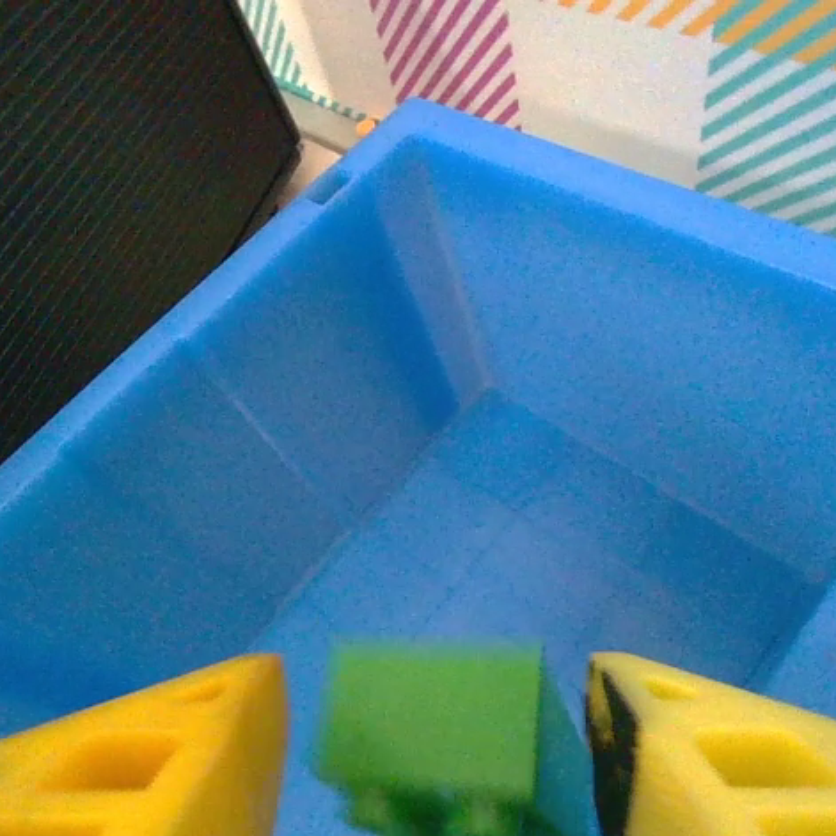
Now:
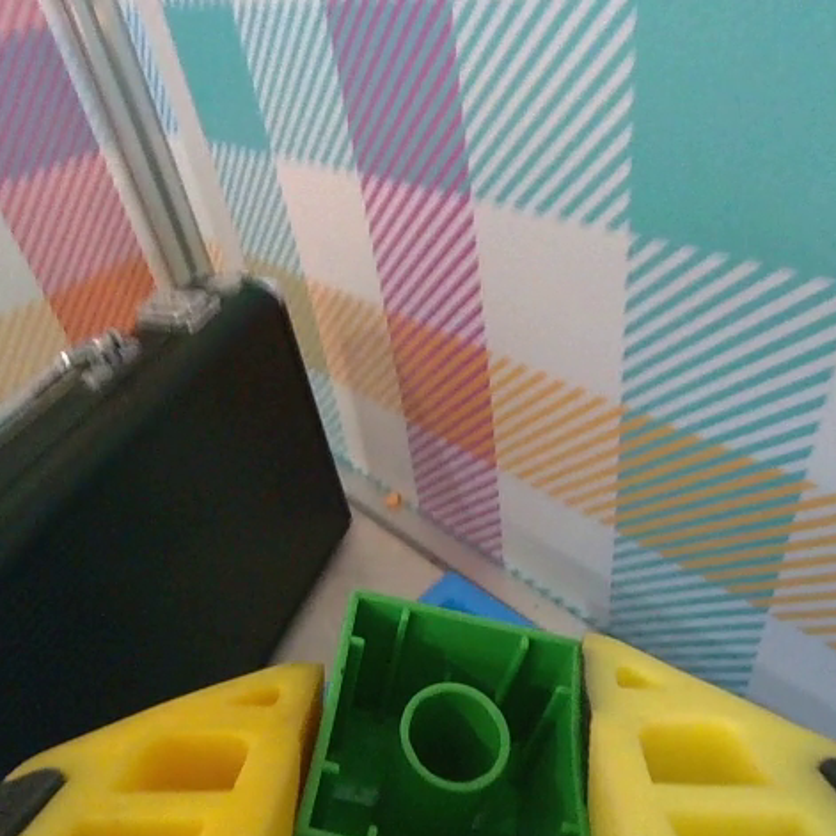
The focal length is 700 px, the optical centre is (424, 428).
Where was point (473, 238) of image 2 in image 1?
out of view
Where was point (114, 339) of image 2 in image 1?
out of view
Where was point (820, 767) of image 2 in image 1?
on the gripper
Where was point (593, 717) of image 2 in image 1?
on the gripper
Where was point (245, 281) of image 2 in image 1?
out of view
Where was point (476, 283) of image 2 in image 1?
out of view
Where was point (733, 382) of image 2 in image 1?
out of view
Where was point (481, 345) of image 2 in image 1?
out of view
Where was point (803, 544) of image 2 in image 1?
out of view
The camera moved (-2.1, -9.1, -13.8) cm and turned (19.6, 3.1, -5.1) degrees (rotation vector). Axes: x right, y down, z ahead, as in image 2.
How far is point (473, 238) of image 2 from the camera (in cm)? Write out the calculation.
In image 1: out of view, so can't triangulate
Depth ≈ 35.2 cm
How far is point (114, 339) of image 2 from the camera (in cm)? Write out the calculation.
In image 1: out of view, so can't triangulate
Depth ≈ 33.9 cm
